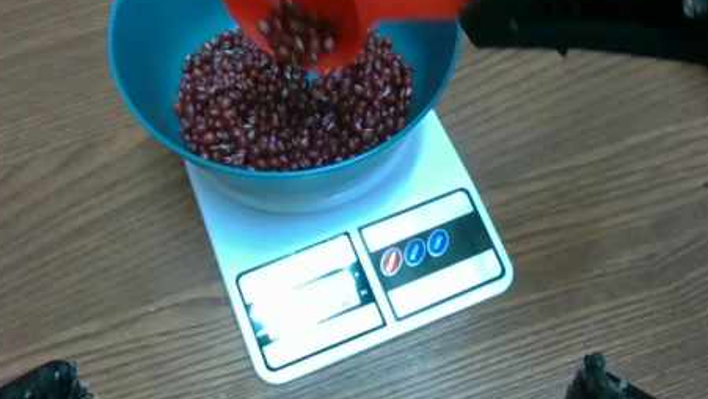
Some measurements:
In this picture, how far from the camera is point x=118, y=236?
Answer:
roughly 12.1 inches
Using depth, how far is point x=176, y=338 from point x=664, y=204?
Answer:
roughly 12.0 inches
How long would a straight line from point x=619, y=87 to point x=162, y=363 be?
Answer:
roughly 13.4 inches
